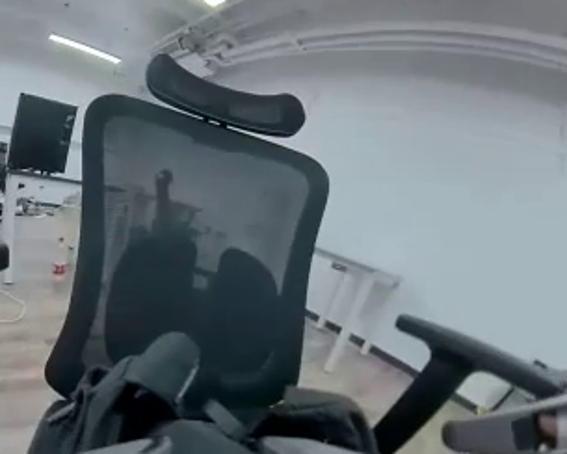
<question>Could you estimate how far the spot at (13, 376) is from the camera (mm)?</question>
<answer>627</answer>
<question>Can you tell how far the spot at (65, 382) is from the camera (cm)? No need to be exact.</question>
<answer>31</answer>
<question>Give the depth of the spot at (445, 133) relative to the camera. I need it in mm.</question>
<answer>2546</answer>
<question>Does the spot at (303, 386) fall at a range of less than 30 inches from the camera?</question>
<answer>no</answer>
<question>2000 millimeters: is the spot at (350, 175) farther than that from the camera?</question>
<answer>yes</answer>
